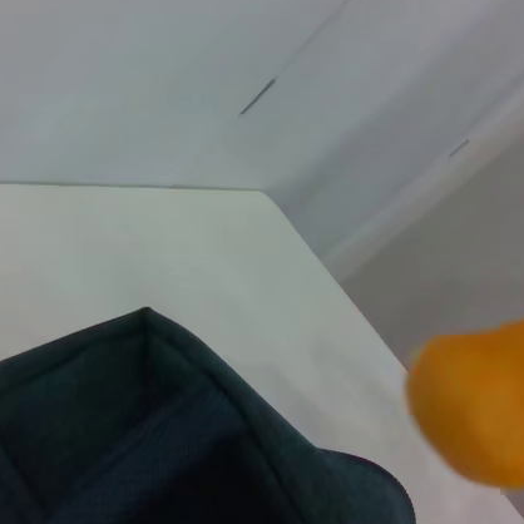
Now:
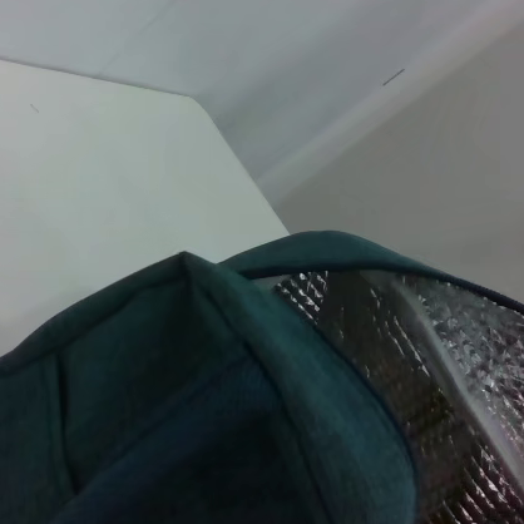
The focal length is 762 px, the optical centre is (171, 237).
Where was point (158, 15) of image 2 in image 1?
[222, 133]
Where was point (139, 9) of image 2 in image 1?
[206, 131]
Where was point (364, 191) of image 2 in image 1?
[437, 254]
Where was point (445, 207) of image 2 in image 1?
[521, 266]
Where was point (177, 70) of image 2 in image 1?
[243, 171]
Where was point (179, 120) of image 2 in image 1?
[248, 213]
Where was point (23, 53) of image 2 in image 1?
[111, 176]
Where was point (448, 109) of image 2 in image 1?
[514, 172]
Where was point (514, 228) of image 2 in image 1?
out of view
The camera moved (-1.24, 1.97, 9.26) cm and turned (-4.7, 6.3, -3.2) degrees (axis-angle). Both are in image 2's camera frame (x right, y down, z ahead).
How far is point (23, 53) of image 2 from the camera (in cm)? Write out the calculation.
Same point in image 1: (111, 176)
Lens distortion: small
With the camera's turn undone = (111, 176) rotated by (4.7, -6.3, 3.2) degrees = (30, 105)
Shift in y = 105 - 53 = 52 px
Pixels from centre = 105 - 237 = -132 px
Depth = (focal length * move down - pixels from centre * move ahead) / shift = (762 * 1.97 - (-132) * 9.26) / 52 = (1501.14 - (-1222.32)) / 52 = 2723.46 / 52 = 52.4 cm
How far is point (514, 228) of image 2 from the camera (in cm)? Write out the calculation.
Same point in image 1: out of view, so can't triangulate
Depth: about 135.5 cm
